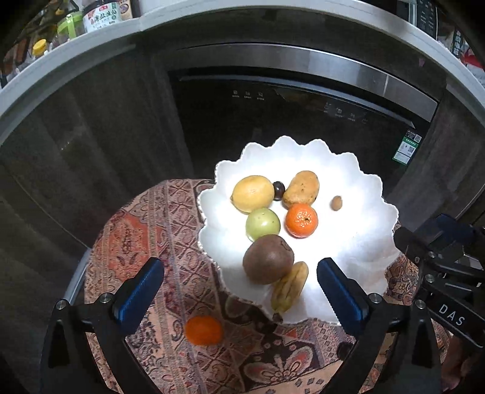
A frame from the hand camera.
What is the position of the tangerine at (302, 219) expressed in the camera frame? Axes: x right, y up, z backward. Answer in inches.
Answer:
(3.2, -0.7, -9.4)
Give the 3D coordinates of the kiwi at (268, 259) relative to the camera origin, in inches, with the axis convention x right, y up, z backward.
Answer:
(1.2, -2.3, -7.6)
